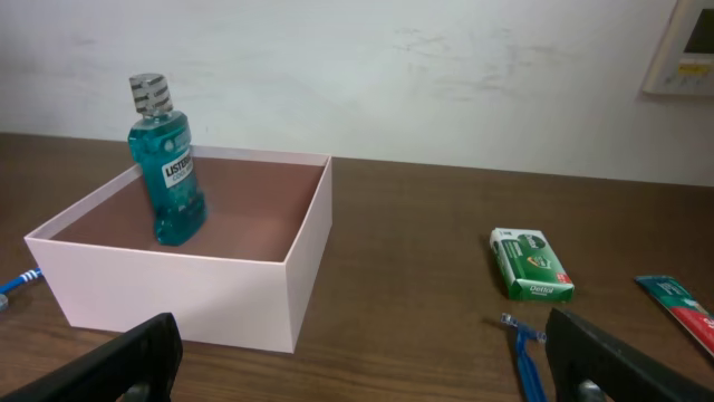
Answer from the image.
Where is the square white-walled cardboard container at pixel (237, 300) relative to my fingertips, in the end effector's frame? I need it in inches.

3.3 in to the left, 4.0 in down, 5.2 in forward

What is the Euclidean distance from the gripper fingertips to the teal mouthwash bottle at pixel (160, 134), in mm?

321 mm

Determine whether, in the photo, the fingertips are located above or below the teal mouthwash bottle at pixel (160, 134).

below

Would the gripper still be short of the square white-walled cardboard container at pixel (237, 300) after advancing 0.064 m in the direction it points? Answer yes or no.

yes

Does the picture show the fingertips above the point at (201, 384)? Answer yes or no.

yes

